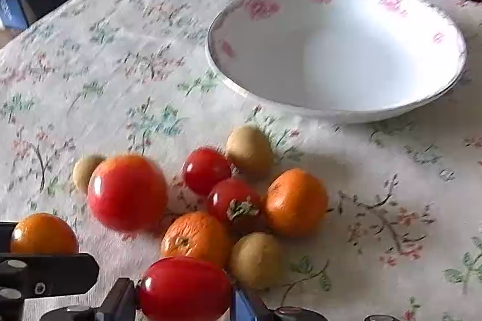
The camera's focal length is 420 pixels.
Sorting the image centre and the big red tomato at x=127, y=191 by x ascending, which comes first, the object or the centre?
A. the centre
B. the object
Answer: B
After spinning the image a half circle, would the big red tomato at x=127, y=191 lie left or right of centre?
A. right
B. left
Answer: A
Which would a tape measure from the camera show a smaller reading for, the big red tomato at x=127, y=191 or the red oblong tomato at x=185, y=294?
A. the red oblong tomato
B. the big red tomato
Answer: A
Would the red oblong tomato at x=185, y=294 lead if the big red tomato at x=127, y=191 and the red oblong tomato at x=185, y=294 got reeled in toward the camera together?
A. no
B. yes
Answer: B
